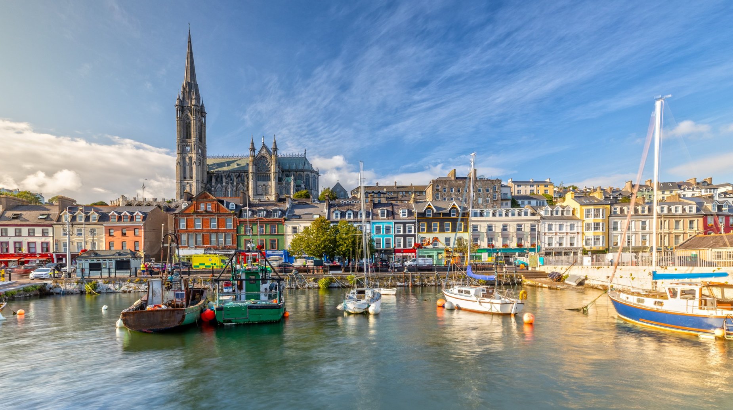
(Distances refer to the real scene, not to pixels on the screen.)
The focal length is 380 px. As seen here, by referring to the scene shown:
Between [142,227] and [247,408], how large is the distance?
2443 inches

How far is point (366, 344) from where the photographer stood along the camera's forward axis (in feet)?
81.0

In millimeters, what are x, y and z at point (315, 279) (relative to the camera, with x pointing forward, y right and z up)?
(53188, -7054, -10320)

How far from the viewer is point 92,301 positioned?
143 ft

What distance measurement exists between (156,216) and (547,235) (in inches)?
2823

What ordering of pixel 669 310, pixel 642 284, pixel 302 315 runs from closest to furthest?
1. pixel 669 310
2. pixel 302 315
3. pixel 642 284

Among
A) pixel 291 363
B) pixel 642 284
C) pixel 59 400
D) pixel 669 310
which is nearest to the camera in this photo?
pixel 59 400

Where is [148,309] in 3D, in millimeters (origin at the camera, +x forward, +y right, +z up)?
(27094, -15366, -7410)

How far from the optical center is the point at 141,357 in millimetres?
22672

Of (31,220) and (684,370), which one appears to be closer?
(684,370)

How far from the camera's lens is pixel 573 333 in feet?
86.7

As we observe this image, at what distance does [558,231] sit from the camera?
6894 centimetres

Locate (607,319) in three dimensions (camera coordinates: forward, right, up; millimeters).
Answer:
(30766, 19290, -9145)

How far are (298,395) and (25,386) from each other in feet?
44.2

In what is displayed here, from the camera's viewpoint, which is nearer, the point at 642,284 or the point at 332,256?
the point at 642,284

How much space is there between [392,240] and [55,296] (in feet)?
158

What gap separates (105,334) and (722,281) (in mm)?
50490

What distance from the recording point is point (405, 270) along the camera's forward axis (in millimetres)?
56531

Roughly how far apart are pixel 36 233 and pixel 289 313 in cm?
5968

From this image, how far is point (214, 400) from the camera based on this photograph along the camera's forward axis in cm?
1664

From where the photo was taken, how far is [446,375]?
19.0 meters

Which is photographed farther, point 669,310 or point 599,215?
point 599,215

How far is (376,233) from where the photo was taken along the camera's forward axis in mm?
68625
